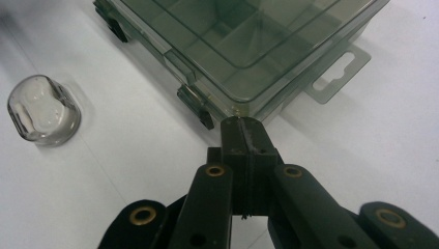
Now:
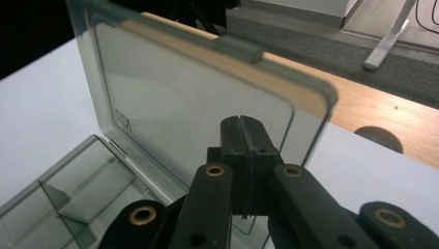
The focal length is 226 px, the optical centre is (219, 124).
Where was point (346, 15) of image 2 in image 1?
out of view
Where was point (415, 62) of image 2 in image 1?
out of view
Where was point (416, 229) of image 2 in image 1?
on the gripper
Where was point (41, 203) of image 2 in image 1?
out of view
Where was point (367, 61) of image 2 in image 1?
out of view
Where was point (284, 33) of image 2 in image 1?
out of view
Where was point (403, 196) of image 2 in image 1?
out of view
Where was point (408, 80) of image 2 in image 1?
out of view
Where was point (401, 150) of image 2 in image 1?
out of view
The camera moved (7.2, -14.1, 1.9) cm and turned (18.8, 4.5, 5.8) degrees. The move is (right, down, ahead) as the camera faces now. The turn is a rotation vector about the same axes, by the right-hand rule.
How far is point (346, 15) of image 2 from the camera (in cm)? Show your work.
Same point in image 1: out of view, so can't triangulate
Estimated depth ≈ 139.7 cm
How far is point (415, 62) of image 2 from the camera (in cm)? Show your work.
Same point in image 1: out of view, so can't triangulate
Estimated depth ≈ 118.3 cm
